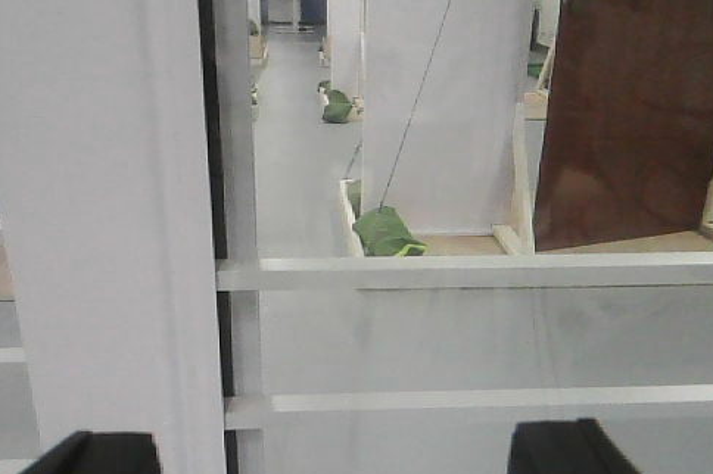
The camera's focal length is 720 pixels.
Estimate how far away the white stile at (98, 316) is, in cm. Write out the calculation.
True size: about 8.2 cm
Edge pixels: (19, 323), (216, 308)
Size in the image = sqrt((216 - 19)^2 + (323 - 308)^2) = 198 px
Distance = focal length * true size / size in the image = 720 * 8.2 / 198 = 29.8 cm
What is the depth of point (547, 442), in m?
0.103
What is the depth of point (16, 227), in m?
0.282
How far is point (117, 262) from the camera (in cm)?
28.9
